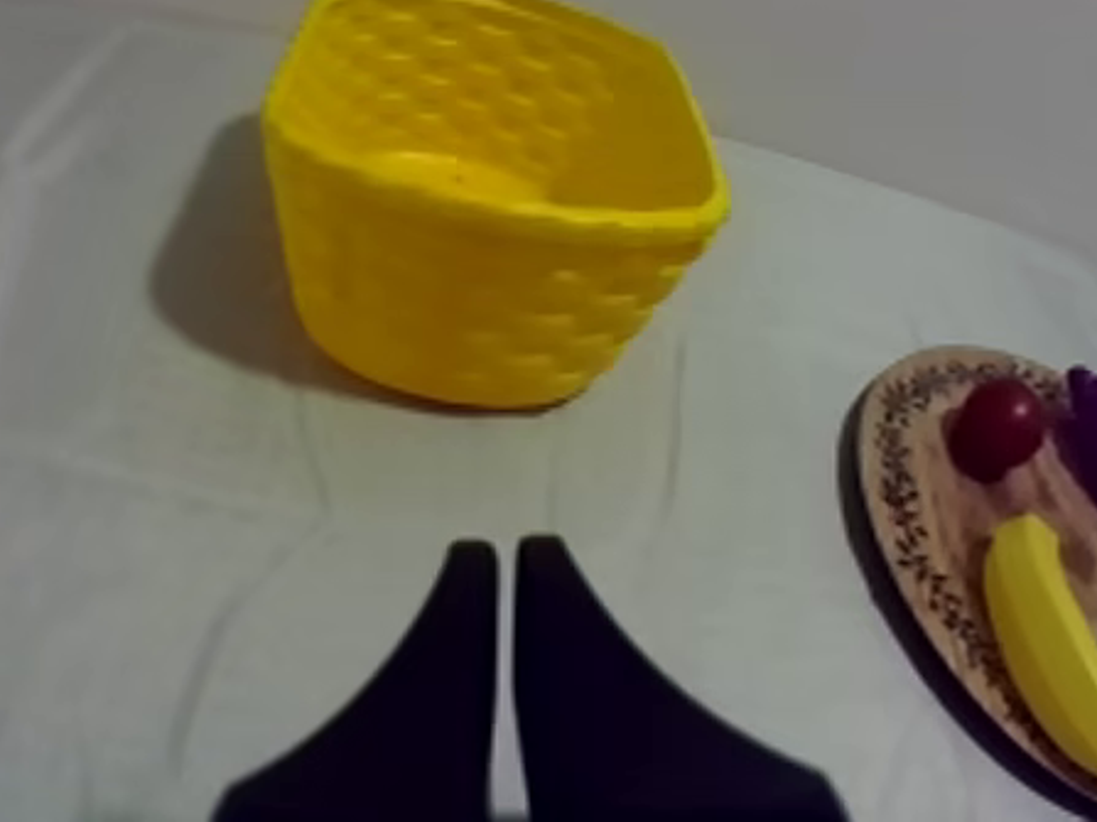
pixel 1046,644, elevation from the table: 0.04 m
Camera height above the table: 0.28 m
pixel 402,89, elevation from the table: 0.05 m
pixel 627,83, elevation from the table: 0.09 m
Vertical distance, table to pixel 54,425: 0.00 m
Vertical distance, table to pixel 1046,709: 0.03 m
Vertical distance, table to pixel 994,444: 0.03 m
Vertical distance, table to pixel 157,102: 0.00 m
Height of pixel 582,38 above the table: 0.10 m
